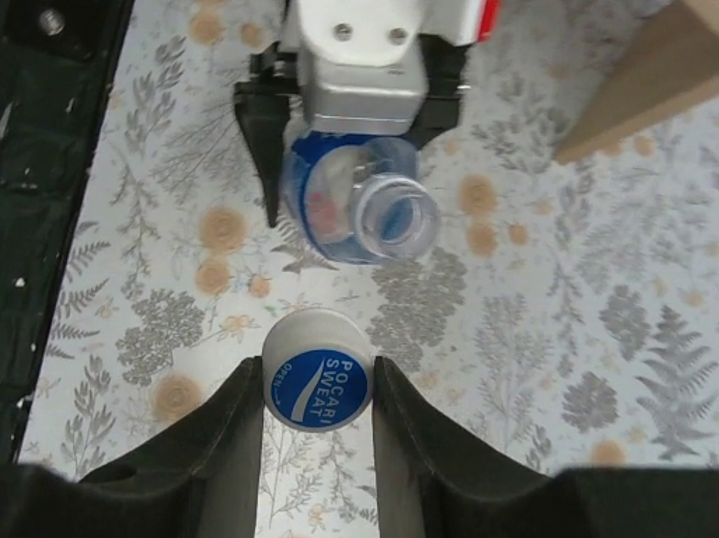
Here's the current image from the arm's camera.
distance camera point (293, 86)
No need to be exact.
26 cm

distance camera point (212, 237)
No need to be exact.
46 cm

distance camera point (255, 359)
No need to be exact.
14 cm

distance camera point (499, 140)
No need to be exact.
54 cm

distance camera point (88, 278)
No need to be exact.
43 cm

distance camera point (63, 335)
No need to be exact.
42 cm

